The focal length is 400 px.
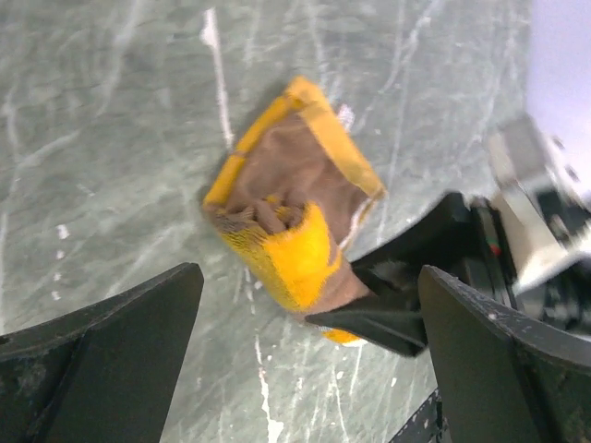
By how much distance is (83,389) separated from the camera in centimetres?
8.1

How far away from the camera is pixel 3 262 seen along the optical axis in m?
0.182

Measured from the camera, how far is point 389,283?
25.8 centimetres

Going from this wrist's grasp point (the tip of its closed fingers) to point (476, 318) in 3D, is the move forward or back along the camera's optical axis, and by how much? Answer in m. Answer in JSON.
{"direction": "back", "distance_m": 0.059}

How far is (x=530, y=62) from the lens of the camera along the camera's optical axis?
0.632m

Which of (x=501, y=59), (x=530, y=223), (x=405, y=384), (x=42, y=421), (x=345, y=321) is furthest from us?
(x=501, y=59)

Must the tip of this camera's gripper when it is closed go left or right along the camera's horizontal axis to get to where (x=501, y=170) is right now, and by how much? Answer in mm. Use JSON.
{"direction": "right", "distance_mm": 86}

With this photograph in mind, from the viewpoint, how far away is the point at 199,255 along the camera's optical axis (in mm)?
249

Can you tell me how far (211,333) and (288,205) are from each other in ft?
0.321

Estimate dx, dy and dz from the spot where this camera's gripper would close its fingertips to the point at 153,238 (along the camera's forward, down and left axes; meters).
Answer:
(0.078, -0.009, 0.083)

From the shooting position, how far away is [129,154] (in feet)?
0.699

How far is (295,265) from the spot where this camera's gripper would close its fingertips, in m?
0.063

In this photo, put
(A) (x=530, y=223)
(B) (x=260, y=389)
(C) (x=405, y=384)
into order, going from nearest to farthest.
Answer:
(A) (x=530, y=223)
(B) (x=260, y=389)
(C) (x=405, y=384)

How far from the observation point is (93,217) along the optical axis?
20.5 centimetres

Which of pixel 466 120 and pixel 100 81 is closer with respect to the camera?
pixel 100 81

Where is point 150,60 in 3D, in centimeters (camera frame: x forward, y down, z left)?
(21.4, -8.4, 7.5)

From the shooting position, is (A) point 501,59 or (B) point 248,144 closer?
(B) point 248,144

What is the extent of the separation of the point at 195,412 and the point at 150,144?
170 millimetres

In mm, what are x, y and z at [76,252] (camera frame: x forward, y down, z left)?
(201, 15, 106)

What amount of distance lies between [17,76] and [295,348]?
246 millimetres

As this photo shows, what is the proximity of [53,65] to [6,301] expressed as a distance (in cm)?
10.7

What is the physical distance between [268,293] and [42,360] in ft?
0.737

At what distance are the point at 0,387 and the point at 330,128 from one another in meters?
0.244

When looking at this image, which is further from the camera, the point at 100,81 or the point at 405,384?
the point at 405,384

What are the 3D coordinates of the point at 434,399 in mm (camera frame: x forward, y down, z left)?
(517, 238, -186)

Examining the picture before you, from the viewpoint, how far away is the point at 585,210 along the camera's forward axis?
157 mm

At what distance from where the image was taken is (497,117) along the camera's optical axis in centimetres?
56.0
